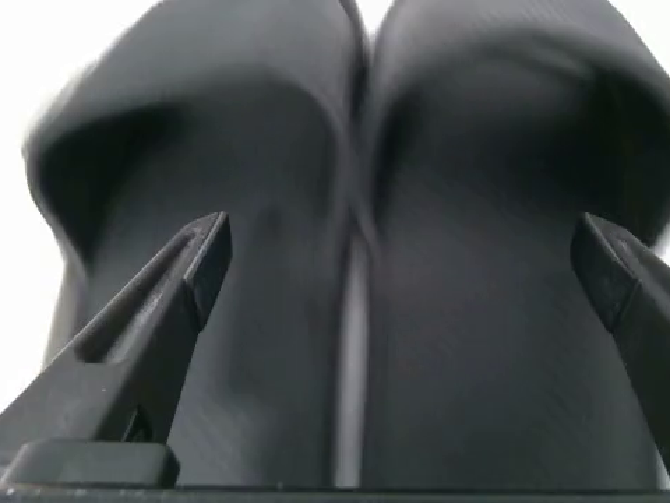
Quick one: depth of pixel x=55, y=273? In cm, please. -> Approximately 21.8 centimeters.
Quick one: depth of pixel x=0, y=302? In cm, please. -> Approximately 21.6 centimeters.
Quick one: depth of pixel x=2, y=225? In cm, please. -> Approximately 22.9 centimeters.
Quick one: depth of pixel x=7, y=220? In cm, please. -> Approximately 23.0 centimeters.
